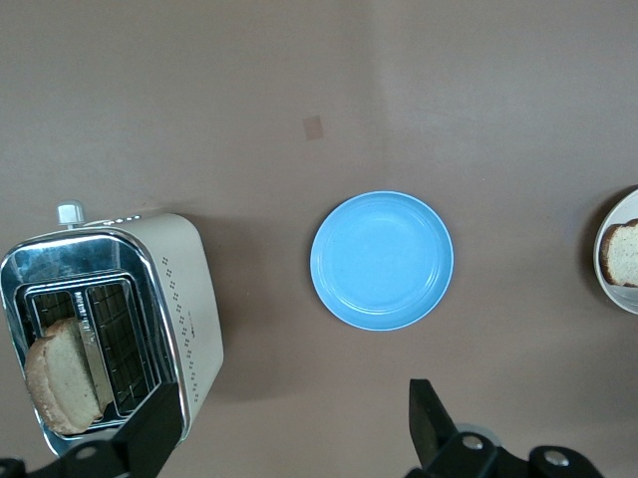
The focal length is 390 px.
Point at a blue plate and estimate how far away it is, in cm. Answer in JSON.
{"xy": [382, 256], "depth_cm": 54.8}
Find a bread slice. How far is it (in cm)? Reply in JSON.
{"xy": [619, 246], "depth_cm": 53.8}
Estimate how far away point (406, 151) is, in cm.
53.2
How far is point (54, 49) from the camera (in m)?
0.500
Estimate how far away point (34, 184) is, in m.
0.527
